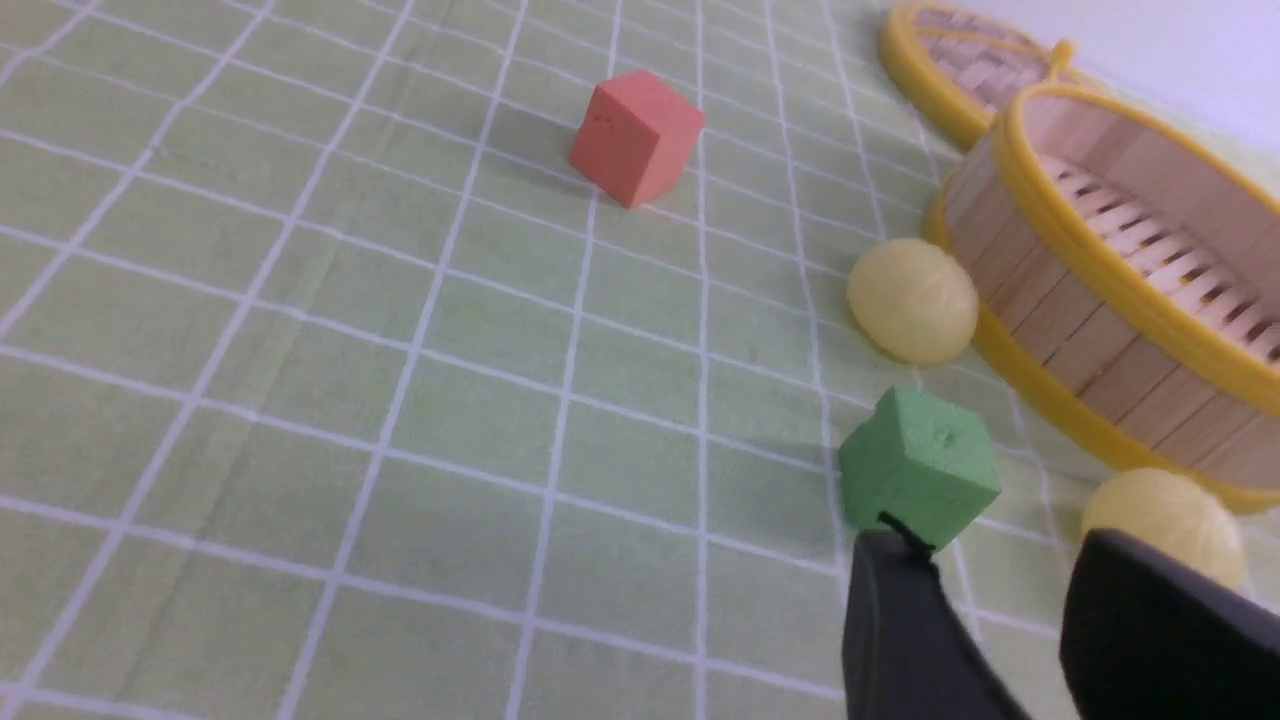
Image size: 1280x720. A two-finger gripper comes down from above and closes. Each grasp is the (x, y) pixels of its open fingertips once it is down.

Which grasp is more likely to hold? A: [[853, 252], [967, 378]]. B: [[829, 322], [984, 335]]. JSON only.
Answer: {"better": "A", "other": "blocked"}

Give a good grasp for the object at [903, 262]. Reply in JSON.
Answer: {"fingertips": [[834, 249], [975, 383]]}

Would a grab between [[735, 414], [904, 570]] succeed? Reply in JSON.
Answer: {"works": false, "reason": "slips"}

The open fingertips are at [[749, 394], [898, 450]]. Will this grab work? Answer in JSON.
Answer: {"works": false, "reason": "finger_hits_object"}

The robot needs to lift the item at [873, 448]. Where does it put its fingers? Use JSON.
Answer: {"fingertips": [[861, 394], [949, 588]]}

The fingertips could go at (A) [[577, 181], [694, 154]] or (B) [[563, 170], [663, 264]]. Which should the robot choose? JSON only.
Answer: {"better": "A", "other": "misses"}

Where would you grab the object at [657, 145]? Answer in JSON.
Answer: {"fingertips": [[576, 120], [682, 198]]}

